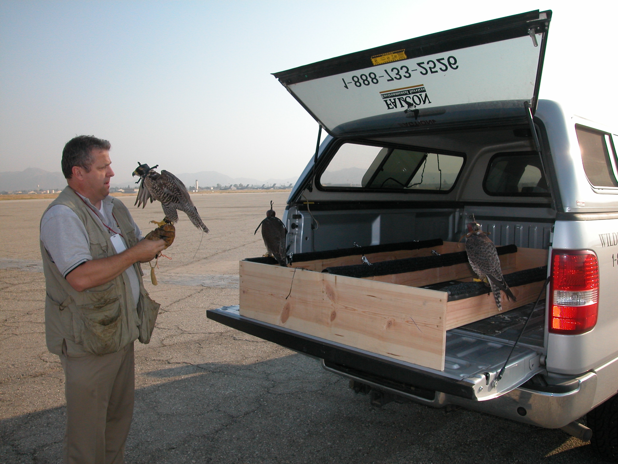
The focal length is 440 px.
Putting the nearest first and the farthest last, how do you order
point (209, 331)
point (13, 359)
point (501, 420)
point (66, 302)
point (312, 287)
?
point (66, 302)
point (312, 287)
point (501, 420)
point (13, 359)
point (209, 331)

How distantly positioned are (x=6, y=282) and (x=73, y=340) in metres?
7.04

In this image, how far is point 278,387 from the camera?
414 cm

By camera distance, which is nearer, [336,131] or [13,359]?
[336,131]

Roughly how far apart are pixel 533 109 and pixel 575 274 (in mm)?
1041

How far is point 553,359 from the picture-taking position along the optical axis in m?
2.51

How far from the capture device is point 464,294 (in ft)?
8.48

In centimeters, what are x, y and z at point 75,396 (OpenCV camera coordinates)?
(-128, 90, 242)

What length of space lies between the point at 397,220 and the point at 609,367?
9.69 feet

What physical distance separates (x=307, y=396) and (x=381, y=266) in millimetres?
1450

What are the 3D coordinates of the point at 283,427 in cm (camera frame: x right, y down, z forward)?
(-20, 155, 351)

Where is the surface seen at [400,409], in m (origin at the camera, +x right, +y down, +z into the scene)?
(0.80, 1.56, 3.88)

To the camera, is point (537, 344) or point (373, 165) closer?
point (537, 344)

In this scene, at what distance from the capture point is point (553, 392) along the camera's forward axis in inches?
93.9

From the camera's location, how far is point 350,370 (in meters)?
2.96

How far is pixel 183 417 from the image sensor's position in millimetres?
3629

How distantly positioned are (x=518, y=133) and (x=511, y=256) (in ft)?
4.28

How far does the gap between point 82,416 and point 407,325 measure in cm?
187

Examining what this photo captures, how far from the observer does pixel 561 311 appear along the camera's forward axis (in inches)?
98.1

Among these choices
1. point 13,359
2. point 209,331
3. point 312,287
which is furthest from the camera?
point 209,331

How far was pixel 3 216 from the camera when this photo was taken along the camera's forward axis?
24.0m

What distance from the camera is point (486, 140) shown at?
551cm

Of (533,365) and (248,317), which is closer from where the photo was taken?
(533,365)
